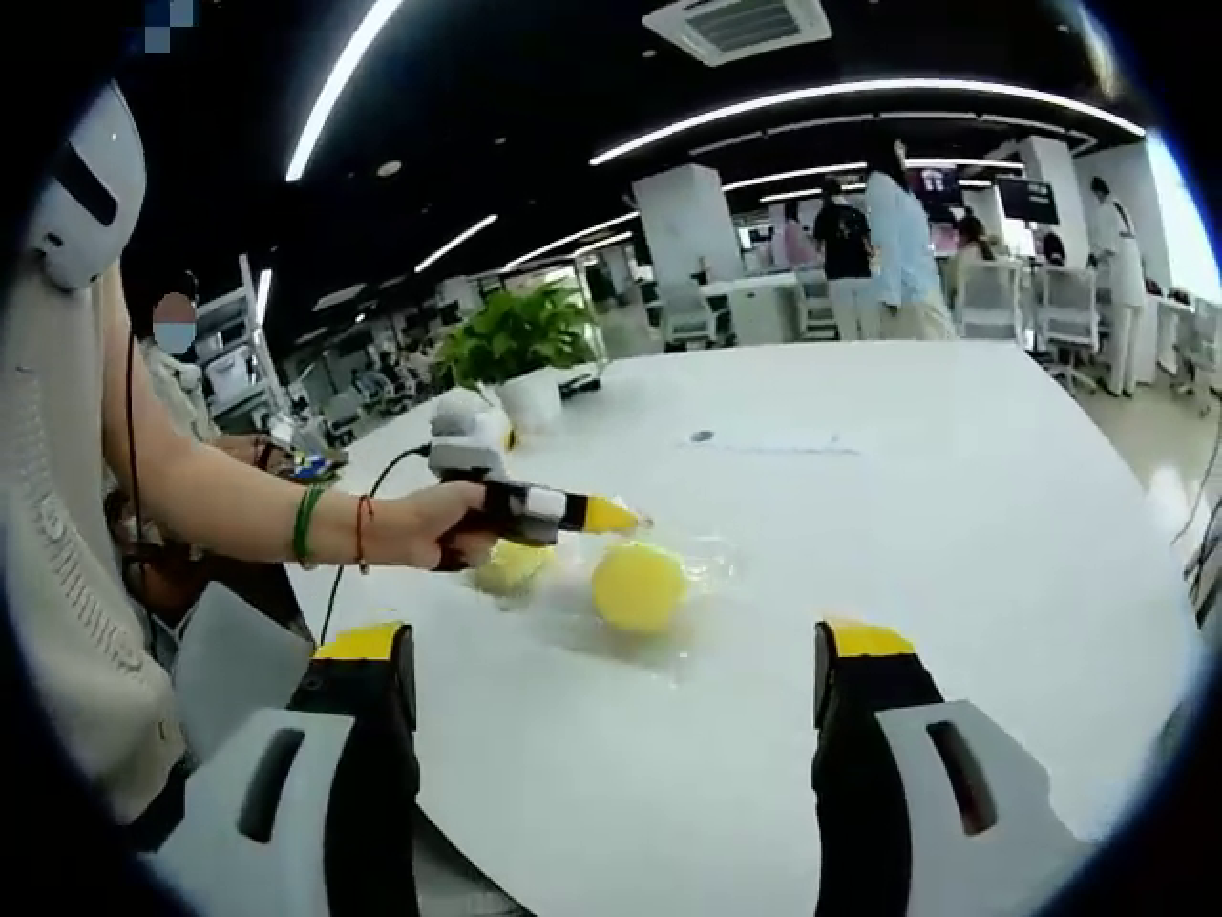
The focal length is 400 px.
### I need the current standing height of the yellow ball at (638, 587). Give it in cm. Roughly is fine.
The yellow ball at (638, 587) stands 7 cm high.

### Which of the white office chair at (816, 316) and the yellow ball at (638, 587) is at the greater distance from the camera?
Given the white office chair at (816, 316) and the yellow ball at (638, 587), the farther one from the lens is the white office chair.

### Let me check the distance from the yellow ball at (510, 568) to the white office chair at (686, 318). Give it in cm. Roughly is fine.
The straight-line distance between the yellow ball at (510, 568) and the white office chair at (686, 318) is 347 cm.

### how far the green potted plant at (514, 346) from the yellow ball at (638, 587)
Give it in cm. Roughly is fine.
In the real scene, the green potted plant at (514, 346) and the yellow ball at (638, 587) are separated by 64 cm, point to point.

